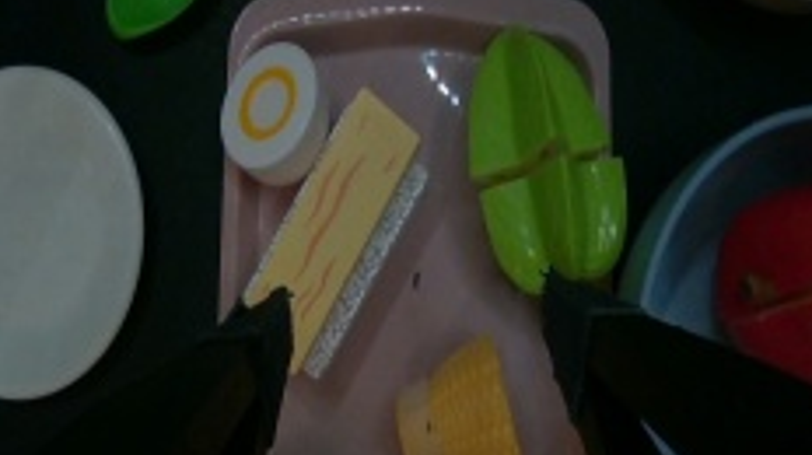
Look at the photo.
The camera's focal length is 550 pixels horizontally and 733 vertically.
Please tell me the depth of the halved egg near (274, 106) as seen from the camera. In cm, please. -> 21.1
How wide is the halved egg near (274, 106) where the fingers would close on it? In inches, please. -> 1.6
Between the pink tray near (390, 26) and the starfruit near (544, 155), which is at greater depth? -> pink tray
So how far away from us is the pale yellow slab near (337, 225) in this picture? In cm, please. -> 21.1
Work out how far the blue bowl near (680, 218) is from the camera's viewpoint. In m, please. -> 0.188
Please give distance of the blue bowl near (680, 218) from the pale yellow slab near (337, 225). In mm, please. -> 122
